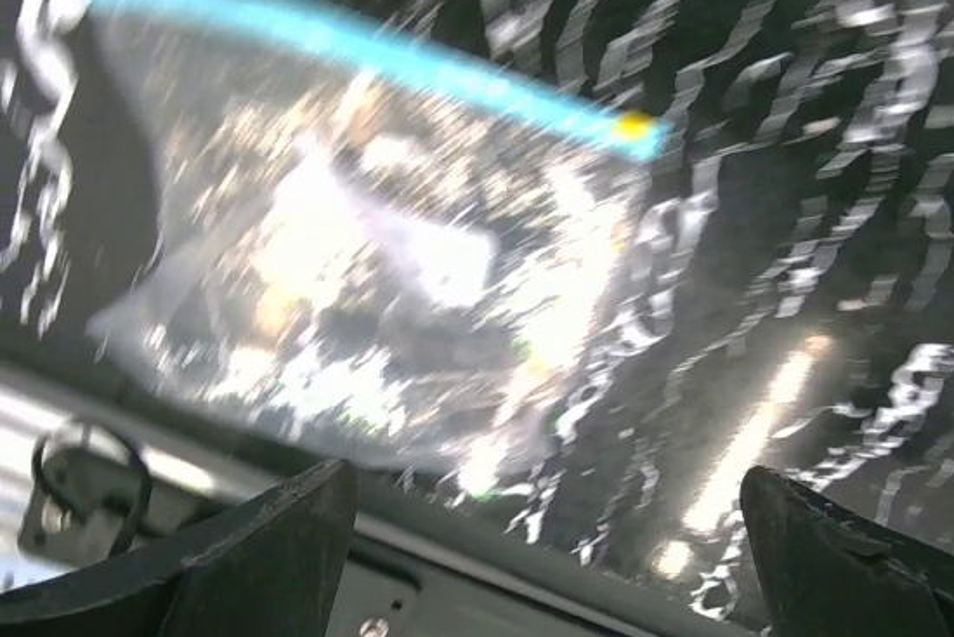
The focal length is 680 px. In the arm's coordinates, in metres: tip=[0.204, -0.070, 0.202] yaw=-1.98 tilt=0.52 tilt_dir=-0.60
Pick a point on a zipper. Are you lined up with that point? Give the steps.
Zipper: at (346, 54)
Going straight down, the gripper lands at: (512, 299)
Offset right in the picture ~ -0.070 m
Offset up in the picture ~ 0.108 m
Picture right, in the arm's axes = (cos(yaw), sin(yaw)) = (cos(-1.98), sin(-1.98)) = (-0.398, -0.917)
Picture up, in the arm's axes = (-sin(yaw), cos(yaw)) = (0.917, -0.398)
Move = offset right * picture right + offset up * picture up = -0.070 * (-0.398, -0.917) + 0.108 * (0.917, -0.398) = (0.127, 0.021) m
Target = tip + move = (0.204, -0.070) + (0.127, 0.021) = (0.331, -0.049) m
Length of the move = sqrt(0.127**2 + 0.021**2) = 0.129 m
Lined up (within 0.02 m)? 0.129 >= 0.02, so no
